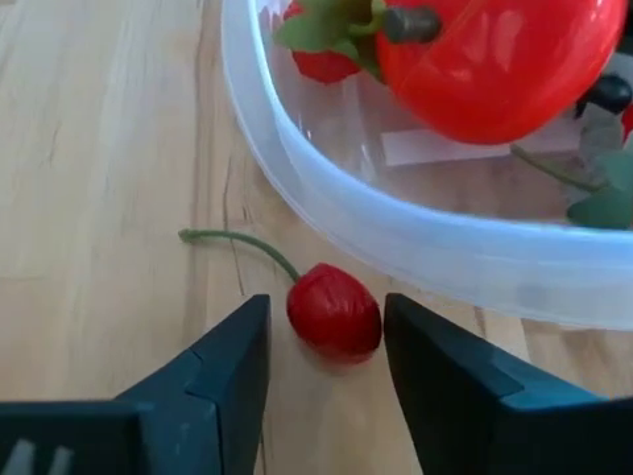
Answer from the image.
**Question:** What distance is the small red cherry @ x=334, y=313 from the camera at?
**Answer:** The depth is 4.0 in.

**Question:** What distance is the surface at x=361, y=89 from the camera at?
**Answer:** The depth is 5.9 in.

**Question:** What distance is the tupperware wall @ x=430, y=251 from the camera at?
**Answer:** The depth is 3.4 in.

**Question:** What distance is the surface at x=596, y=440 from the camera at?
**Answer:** The depth is 1.7 in.

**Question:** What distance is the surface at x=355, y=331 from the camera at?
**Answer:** The depth is 4.0 in.

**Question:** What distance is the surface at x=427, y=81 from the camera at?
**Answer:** The depth is 4.3 in.

